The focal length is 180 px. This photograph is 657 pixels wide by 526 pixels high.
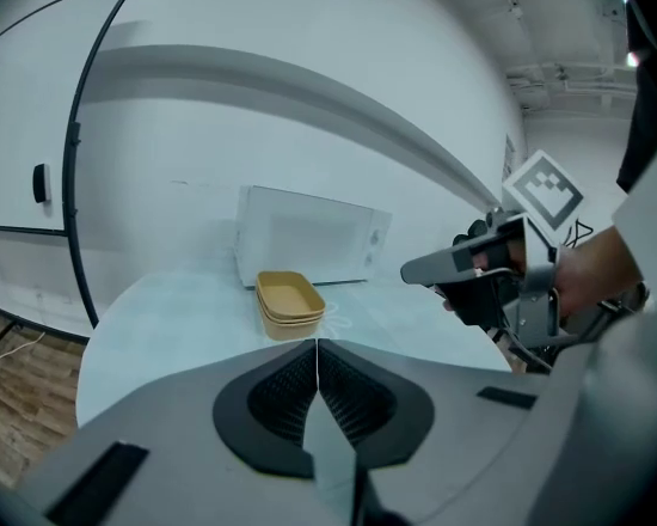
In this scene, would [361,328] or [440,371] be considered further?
[361,328]

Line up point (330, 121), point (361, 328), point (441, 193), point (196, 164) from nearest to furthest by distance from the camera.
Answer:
point (361, 328) → point (196, 164) → point (330, 121) → point (441, 193)

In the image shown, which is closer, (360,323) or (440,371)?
(440,371)

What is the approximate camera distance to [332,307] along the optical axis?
17.89 inches

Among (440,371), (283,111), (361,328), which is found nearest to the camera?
(440,371)

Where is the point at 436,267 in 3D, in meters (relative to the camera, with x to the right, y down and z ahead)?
(0.103, 0.005, 0.161)

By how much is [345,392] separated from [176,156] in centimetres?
86.7

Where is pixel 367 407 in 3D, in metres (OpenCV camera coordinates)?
(0.018, 0.063, 0.068)

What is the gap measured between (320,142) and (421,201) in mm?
783

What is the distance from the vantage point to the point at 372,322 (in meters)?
0.433

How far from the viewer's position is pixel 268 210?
37.4 centimetres

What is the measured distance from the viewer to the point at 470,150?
0.983 meters

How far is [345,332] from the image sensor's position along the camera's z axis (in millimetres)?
375

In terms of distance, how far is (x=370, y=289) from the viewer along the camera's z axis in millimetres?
604

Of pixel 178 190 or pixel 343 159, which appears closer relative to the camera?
pixel 178 190

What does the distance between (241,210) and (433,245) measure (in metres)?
1.420

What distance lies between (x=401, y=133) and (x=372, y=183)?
35.4 cm

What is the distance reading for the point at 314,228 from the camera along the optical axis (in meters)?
0.452

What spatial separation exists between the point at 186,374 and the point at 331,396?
0.077 metres

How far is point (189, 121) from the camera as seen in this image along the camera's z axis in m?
0.459

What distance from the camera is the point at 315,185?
2.570ft

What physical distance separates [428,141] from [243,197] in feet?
3.417

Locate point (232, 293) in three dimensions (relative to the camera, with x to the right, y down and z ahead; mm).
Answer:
(-233, 77, 402)
